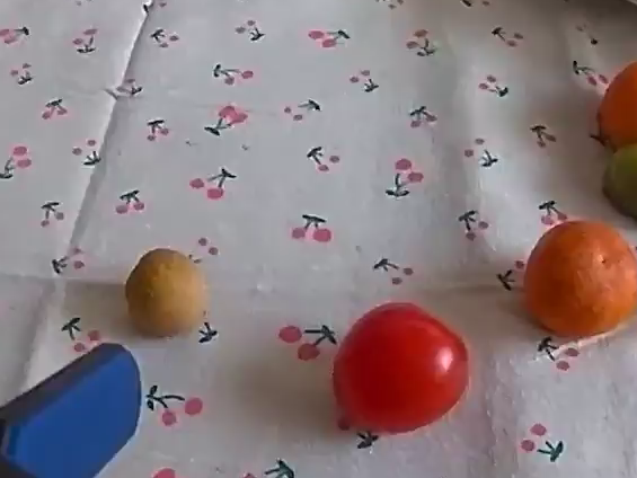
Measured point to point, the brownish-yellow fruit at pixel x=164, y=291 and the tangerine at pixel x=583, y=281 are 12.9 centimetres apart.
Side to side, the width of the glossy red tomato at pixel x=401, y=362 is about 3.9 centimetres.
